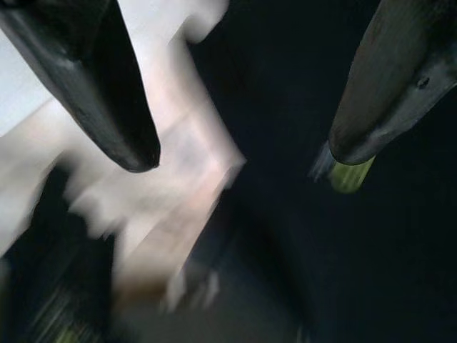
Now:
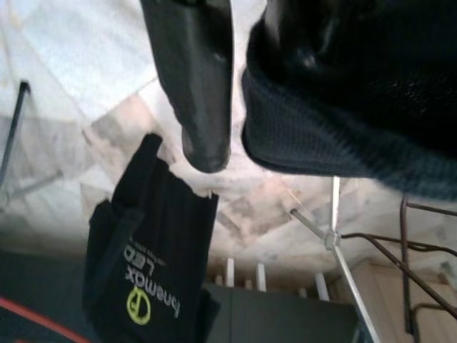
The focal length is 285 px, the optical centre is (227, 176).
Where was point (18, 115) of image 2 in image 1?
out of view
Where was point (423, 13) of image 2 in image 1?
moved
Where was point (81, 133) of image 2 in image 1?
out of view
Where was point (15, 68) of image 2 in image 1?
out of view
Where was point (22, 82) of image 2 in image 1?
out of view
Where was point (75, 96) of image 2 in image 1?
out of view
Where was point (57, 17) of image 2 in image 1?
out of view
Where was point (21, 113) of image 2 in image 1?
out of view
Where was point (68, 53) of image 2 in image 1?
out of view
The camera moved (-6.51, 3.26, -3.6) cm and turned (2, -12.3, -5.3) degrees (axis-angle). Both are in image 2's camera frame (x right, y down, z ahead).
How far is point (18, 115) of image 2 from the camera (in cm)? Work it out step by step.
Match in image 1: out of view, so can't triangulate
Depth: about 83.9 cm
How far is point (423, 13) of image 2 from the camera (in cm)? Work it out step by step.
Match in image 1: it moved, so can't triangulate
Depth: about 8.2 cm
